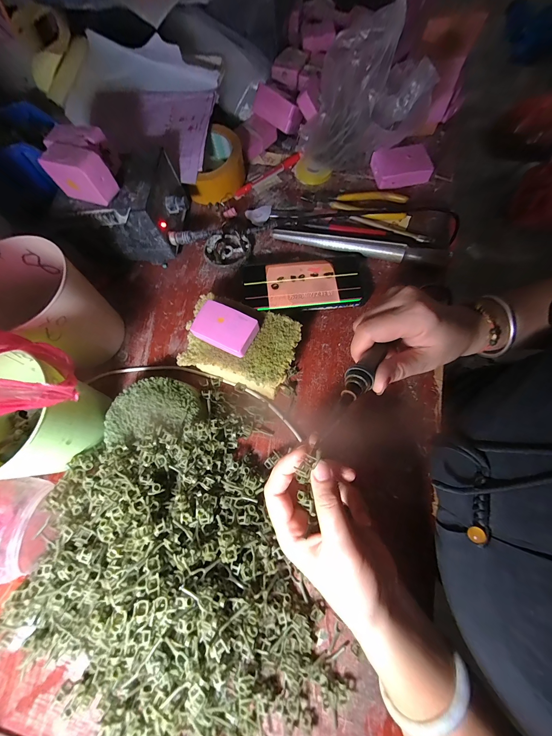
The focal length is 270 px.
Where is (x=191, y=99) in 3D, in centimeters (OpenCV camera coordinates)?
(-13.1, -40.9, 42.5)

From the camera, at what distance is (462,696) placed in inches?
7.17

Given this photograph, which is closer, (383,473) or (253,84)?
(383,473)

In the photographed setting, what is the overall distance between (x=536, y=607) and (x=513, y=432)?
0.332 ft

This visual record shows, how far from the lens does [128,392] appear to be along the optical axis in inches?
11.64

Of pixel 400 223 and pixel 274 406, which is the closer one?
pixel 274 406

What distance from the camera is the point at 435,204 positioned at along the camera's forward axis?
1.402ft

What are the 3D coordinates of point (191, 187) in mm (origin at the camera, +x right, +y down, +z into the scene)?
(-130, -273, 418)

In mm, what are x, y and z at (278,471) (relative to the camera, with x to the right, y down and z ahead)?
(1, 84, 214)

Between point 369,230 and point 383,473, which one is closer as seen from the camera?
point 383,473

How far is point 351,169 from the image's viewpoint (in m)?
0.45

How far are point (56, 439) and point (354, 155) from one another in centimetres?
54.1

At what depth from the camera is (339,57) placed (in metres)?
0.29

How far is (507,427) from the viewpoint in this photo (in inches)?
7.84

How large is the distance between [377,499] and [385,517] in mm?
18

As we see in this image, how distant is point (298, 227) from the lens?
1.362 ft

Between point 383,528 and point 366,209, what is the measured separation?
0.43 meters

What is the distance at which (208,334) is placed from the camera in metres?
0.30

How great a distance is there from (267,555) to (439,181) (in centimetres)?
57.3

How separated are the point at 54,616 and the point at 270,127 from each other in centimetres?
68.9

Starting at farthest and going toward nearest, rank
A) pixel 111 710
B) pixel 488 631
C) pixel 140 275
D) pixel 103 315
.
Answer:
pixel 140 275
pixel 103 315
pixel 111 710
pixel 488 631

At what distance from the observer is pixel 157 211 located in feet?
1.16

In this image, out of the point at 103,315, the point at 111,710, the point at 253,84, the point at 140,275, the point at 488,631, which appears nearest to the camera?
the point at 488,631
